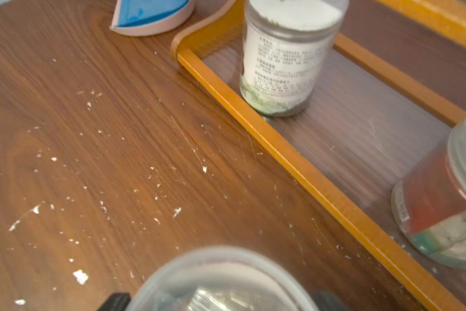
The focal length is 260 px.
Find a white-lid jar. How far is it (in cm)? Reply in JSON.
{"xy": [298, 1], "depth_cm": 22.6}
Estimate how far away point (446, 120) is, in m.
0.29
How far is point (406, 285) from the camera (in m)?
0.21
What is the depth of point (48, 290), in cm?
22.6
